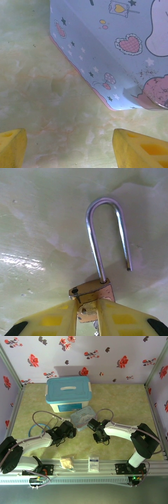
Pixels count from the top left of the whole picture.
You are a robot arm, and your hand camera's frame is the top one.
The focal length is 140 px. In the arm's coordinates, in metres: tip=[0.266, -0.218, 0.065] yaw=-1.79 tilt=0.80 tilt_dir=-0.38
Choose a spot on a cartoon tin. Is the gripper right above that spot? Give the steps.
Cartoon tin: pixel (113, 52)
Going straight down, the gripper lands at: (61, 125)
Error right in the image ≈ 0.025 m
Error up in the image ≈ 0.045 m
Image right, in the arm's axes = (cos(yaw), sin(yaw)) = (cos(-1.79), sin(-1.79)) = (-0.217, -0.976)
Image up, in the arm's axes = (-sin(yaw), cos(yaw)) = (0.976, -0.217)
Move = error right × image right + error up × image up = 0.025 × (-0.217, -0.976) + 0.045 × (0.976, -0.217) = (0.038, -0.034) m
Goal = tip + move = (0.266, -0.218) + (0.038, -0.034) = (0.304, -0.252) m
Distance to move = √(0.038² + (-0.034)²) = 0.051 m
Lined up (within 0.02 m)? 0.051 ≥ 0.02, so no
